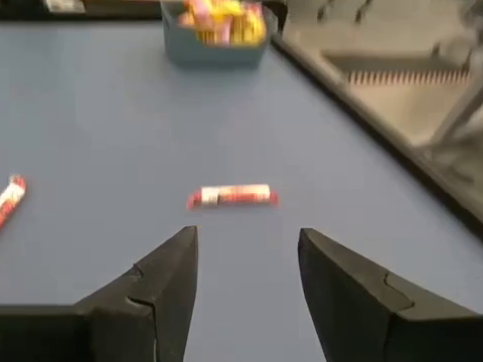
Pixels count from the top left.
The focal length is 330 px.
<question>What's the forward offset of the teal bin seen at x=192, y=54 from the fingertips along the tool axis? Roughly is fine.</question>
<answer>37 centimeters</answer>
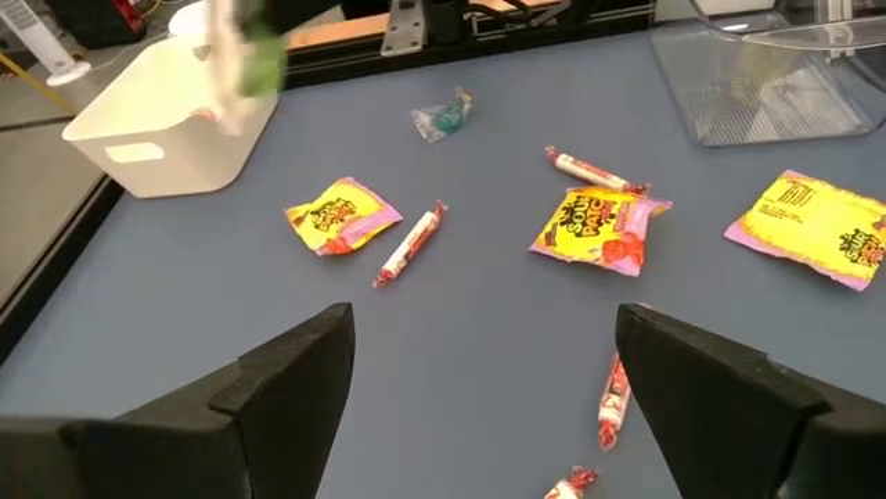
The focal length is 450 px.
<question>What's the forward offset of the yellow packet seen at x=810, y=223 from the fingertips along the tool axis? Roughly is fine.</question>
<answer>17 centimeters</answer>
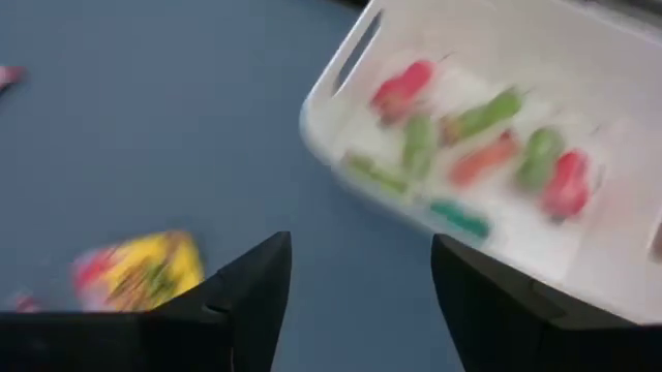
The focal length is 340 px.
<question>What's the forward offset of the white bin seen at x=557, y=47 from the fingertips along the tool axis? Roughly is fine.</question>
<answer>11 centimeters</answer>
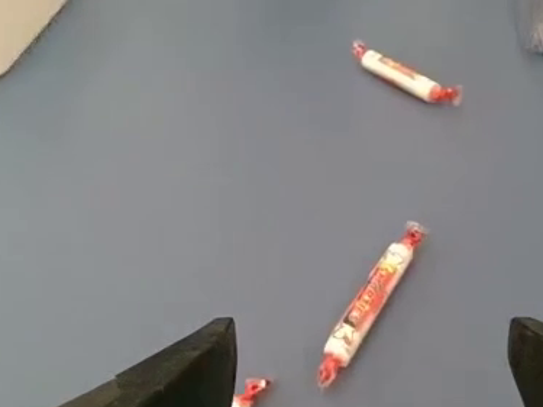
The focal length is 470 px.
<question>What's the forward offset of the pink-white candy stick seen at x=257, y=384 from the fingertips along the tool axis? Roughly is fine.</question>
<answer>7 centimeters</answer>
